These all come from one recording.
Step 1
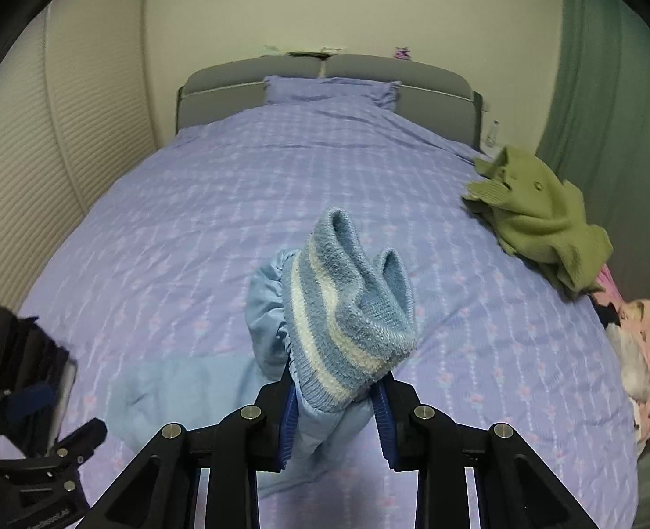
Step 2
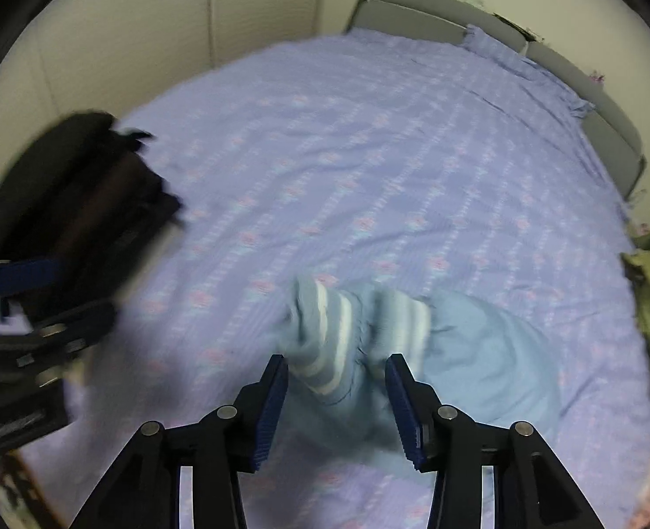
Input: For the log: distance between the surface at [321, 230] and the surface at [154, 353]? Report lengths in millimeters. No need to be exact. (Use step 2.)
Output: 236 millimetres
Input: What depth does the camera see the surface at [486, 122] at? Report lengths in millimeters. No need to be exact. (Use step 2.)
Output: 558 millimetres
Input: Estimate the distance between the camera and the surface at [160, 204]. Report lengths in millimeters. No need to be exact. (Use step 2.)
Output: 253 millimetres
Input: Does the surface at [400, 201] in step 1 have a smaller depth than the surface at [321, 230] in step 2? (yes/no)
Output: no
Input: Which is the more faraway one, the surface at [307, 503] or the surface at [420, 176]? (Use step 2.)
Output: the surface at [420, 176]
